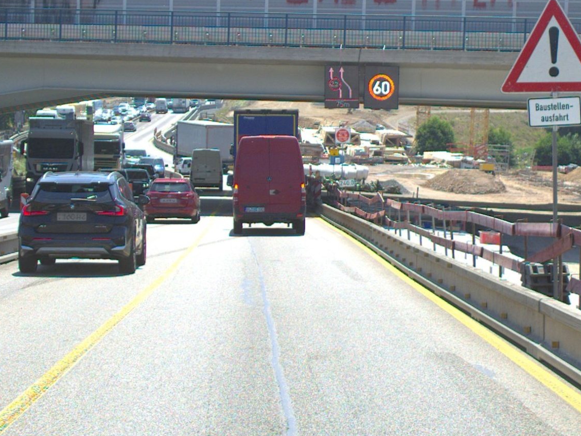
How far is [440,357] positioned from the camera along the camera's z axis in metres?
15.3

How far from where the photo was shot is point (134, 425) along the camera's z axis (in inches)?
428

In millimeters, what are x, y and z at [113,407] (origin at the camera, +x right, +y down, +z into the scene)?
(-1186, 1260, 11802)

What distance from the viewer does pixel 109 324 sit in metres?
18.3

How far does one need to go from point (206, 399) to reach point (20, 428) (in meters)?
1.85

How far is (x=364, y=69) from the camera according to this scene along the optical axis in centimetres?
6814

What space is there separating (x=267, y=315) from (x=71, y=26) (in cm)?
5556

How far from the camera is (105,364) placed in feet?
47.5

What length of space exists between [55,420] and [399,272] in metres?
17.9

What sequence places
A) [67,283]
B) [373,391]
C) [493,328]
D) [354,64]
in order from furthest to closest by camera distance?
[354,64] → [67,283] → [493,328] → [373,391]

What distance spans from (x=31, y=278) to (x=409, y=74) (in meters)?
42.9

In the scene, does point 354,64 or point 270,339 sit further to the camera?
point 354,64

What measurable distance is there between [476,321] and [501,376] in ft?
16.8

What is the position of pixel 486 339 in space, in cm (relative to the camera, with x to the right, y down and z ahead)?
(189, 117, 1703)

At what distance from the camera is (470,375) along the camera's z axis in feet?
45.6

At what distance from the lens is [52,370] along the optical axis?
1399cm

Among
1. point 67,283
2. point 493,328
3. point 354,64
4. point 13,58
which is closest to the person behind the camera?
point 493,328

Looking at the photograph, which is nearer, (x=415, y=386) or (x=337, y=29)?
(x=415, y=386)

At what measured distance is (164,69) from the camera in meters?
71.5

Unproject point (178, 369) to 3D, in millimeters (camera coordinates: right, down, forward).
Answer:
(-897, 1211, 14185)

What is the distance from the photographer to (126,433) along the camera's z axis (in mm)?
10594

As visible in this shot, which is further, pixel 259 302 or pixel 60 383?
pixel 259 302

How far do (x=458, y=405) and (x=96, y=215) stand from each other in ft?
51.2
